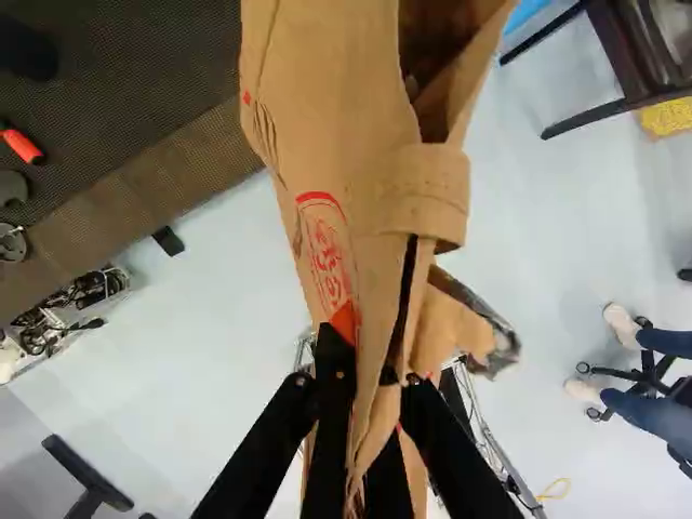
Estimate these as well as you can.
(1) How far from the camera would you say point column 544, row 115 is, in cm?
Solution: 110.4 cm
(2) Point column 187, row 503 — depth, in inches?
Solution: 56.5 in
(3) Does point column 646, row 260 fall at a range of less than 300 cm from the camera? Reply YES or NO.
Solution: YES
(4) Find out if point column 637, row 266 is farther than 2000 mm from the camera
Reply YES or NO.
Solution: NO
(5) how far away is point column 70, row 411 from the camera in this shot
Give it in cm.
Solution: 123.1 cm
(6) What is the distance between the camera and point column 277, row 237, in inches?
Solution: 44.1 in
